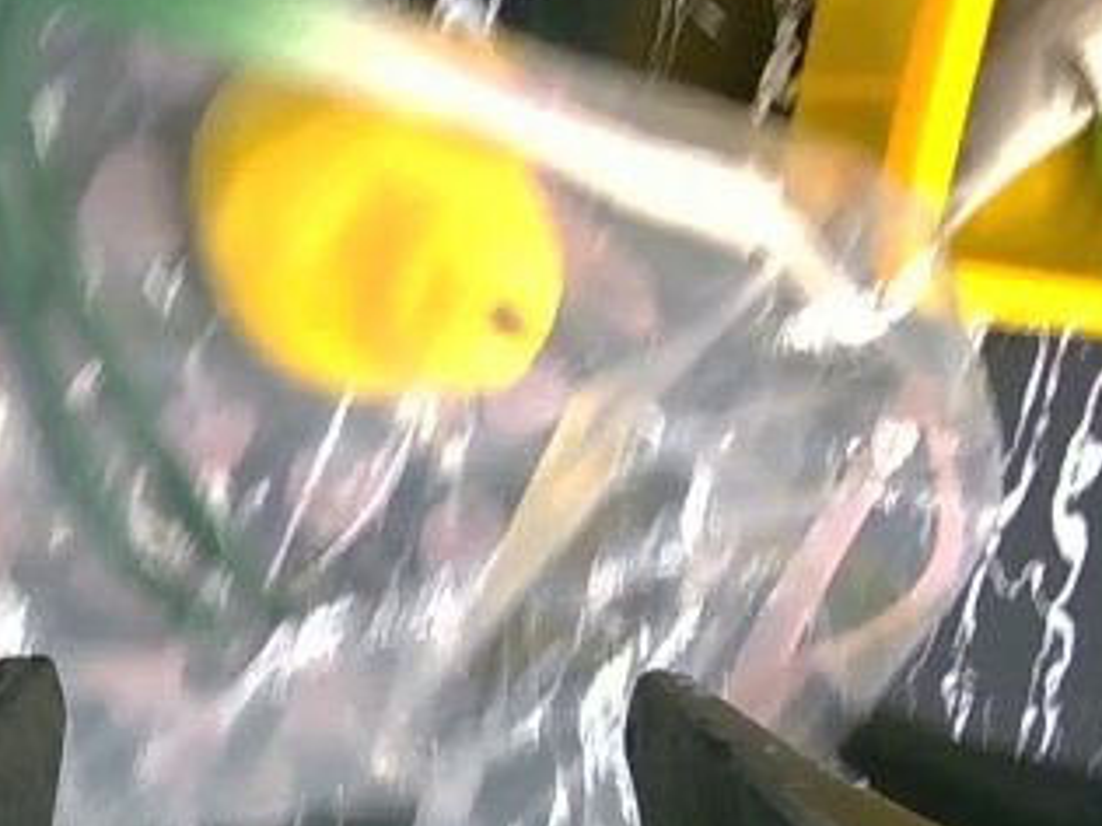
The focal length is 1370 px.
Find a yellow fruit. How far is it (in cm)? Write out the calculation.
Position in the image: (376, 243)
Opposite edges: (194, 207), (556, 301)
Span in the image = sqrt((556 - 194)^2 + (301 - 207)^2) = 374 px
True span ≈ 7.6 cm
Distance from the camera = focal length * true span / span in the image = 1370 * 7.6 / 374 = 27.8 cm
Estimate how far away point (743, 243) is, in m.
0.305
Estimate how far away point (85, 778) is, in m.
0.328
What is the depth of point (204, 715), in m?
0.339
